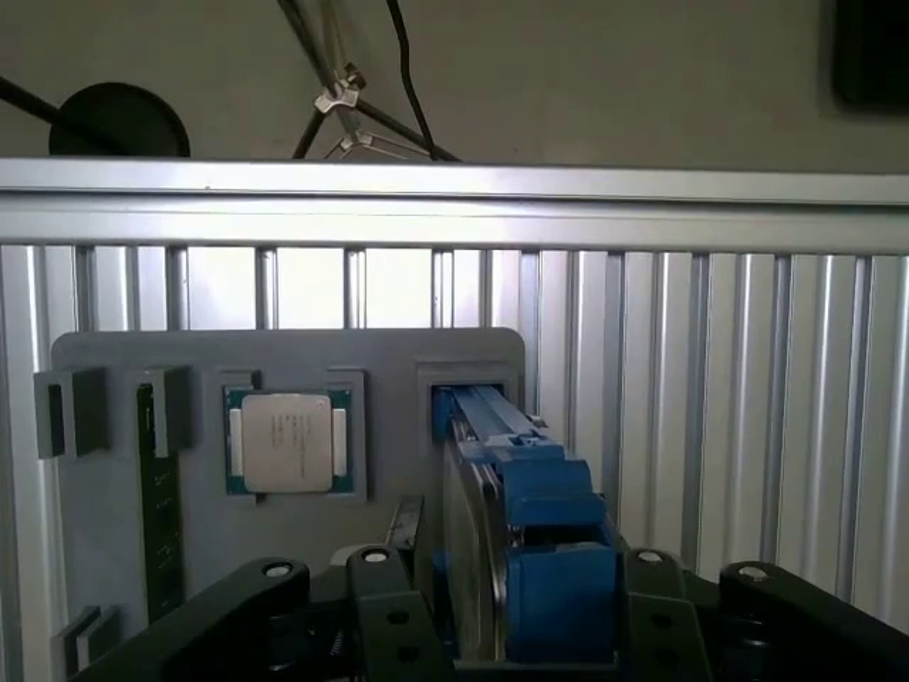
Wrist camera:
Operator: The small square silver chip less wide than 8 centimeters? Reply YES or NO.
Robot: YES
Operator: Can you estimate how far the small square silver chip located at (286,425) is from the blue bracket located at (560,583)? Reply in plain English.
Robot: Best guess: 16.0 centimeters.
Operator: Which is the more distant of the blue bracket and the small square silver chip? Reply in plain English.
Robot: I think the small square silver chip.
